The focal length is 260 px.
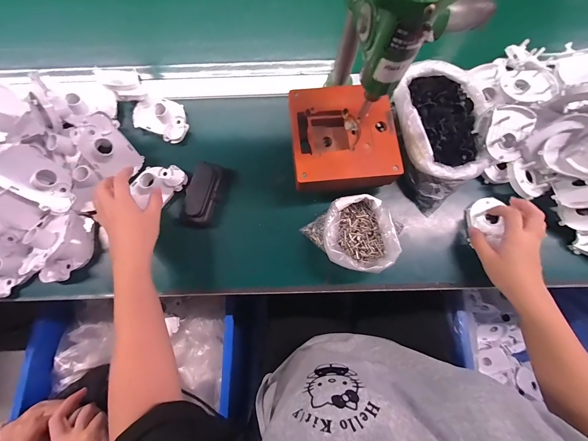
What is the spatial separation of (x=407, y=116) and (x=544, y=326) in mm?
333

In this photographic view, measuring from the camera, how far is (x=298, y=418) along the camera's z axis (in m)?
0.256

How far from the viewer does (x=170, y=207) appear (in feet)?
1.409

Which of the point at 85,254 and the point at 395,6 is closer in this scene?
the point at 395,6

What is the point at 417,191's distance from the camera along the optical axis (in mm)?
418

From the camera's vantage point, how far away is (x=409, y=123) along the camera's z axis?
406mm

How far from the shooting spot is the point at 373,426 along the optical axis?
24.4 cm

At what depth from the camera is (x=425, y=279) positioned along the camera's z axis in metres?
0.410

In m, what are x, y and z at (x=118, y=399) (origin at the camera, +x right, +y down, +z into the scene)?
(-0.194, 0.198, 0.292)

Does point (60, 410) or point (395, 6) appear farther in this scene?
point (60, 410)

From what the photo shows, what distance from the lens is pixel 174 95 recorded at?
472 mm

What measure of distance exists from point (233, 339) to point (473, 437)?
41.7 cm

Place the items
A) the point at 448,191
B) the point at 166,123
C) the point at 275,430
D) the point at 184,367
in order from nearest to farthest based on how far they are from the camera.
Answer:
the point at 275,430
the point at 448,191
the point at 166,123
the point at 184,367

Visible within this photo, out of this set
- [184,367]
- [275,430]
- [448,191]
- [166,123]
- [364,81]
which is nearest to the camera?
[275,430]

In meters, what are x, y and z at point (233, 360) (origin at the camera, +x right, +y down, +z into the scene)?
(-0.120, 0.277, 0.523)

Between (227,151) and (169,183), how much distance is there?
108 millimetres

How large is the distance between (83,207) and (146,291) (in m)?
0.205

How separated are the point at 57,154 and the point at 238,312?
16.39 inches

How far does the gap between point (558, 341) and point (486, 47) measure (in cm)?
94.7

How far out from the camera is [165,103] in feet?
1.512

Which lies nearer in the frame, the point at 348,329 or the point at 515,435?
the point at 515,435

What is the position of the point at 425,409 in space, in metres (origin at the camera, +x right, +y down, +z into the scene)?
(0.134, 0.193, 0.269)

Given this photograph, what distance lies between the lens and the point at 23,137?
40.5cm
